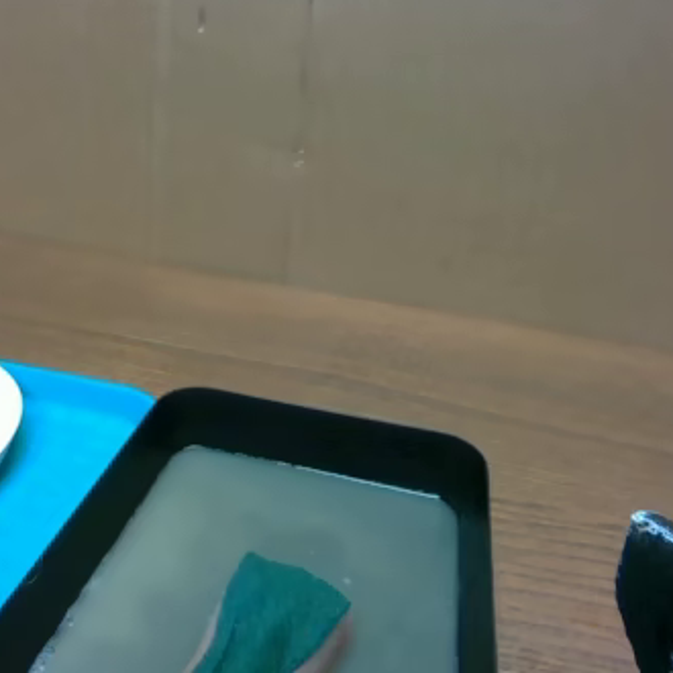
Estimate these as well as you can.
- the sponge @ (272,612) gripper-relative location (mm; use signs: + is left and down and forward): (12, 176, 138)
